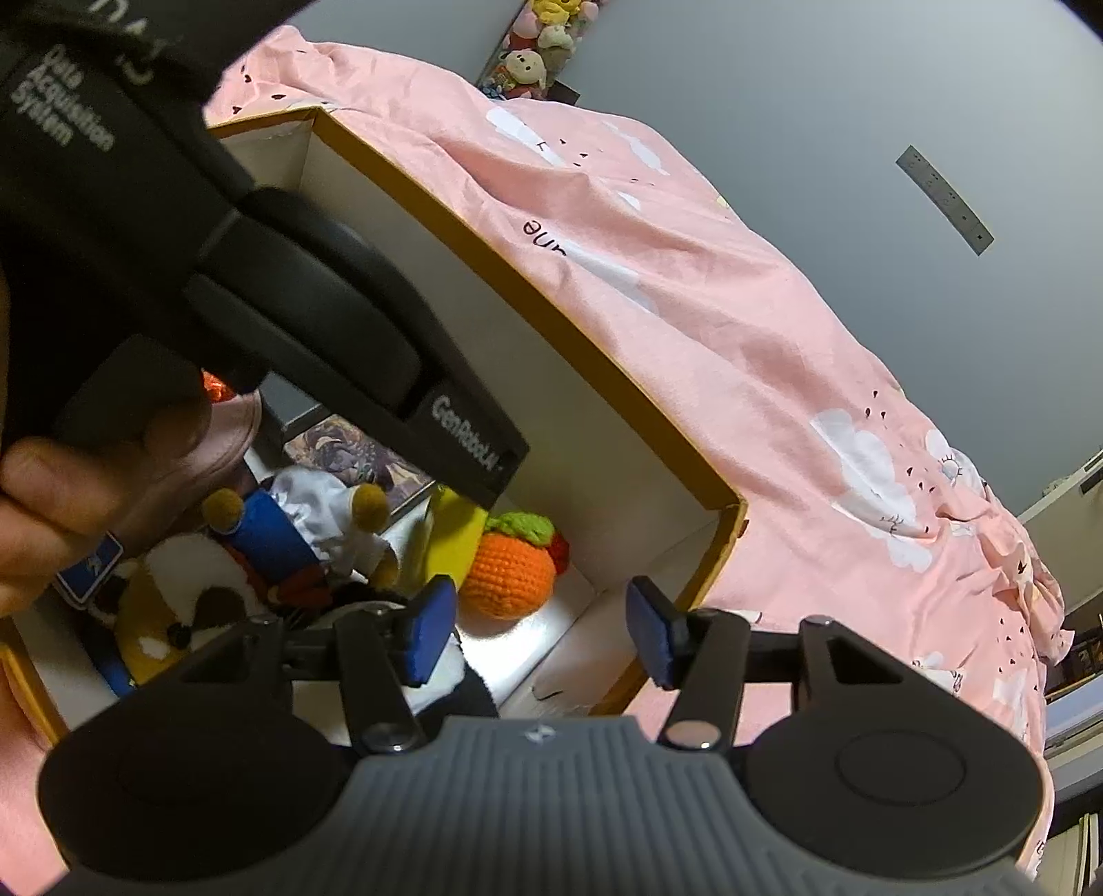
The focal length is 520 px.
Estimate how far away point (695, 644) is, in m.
0.094
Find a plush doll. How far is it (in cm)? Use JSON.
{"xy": [300, 536], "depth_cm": 16.4}
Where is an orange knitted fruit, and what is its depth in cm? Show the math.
Pixel: (511, 577)
Opposite edges: (495, 617), (526, 541)
Span in the image = sqrt((526 - 495)^2 + (617 - 541)^2) = 82 px
Actual span ≈ 3.6 cm
Distance from the camera = focal length * actual span / span in the image = 520 * 3.6 / 82 = 22.8 cm
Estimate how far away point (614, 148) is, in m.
0.720
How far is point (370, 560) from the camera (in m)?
0.185
